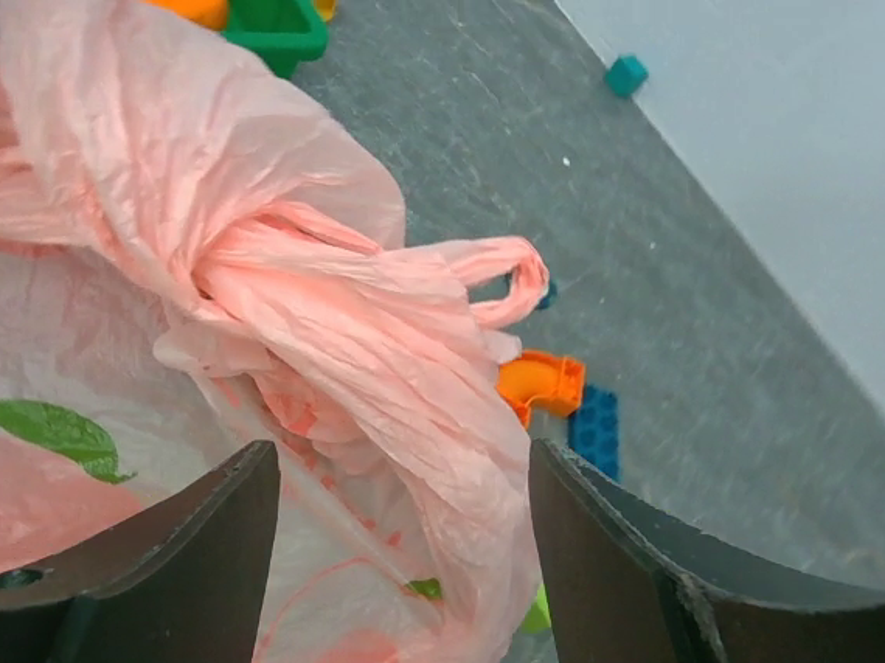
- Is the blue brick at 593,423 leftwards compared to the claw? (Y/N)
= N
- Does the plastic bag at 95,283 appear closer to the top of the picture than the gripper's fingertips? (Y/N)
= Y
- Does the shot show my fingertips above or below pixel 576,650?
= above
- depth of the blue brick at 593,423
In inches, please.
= 16.2
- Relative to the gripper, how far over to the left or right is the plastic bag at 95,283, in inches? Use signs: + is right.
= -4.1
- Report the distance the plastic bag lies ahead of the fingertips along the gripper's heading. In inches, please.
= 3.3
